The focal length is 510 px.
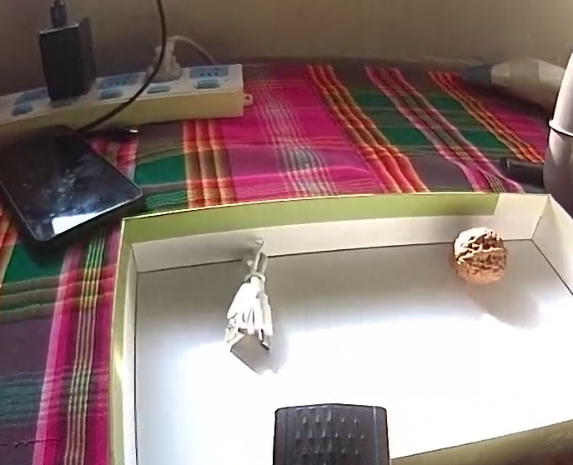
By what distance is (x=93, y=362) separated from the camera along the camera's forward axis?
0.217 metres

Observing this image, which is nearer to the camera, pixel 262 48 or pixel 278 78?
pixel 278 78

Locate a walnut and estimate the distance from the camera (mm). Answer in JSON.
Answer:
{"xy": [480, 254], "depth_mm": 250}

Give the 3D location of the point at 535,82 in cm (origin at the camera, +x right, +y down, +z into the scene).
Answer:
(25.4, -17.4, 49.0)

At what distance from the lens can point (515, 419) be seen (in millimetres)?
195

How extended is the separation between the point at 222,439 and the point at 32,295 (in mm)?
140

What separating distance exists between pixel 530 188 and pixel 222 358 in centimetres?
27.3

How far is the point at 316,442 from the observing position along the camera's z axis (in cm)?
10.8

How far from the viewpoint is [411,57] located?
588 millimetres

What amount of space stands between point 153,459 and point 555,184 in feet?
1.031

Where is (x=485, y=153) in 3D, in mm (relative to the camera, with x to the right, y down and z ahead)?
(162, -72, 405)

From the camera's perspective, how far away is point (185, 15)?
0.521m

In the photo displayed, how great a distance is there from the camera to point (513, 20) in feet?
1.856

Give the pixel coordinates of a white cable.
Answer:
[253, 315]

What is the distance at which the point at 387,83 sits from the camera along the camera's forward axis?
1.713 feet

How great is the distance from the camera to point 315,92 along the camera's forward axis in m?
0.486

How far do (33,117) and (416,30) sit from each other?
1.380 ft

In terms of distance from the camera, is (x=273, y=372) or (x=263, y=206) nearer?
(x=273, y=372)

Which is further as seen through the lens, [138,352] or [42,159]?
[42,159]
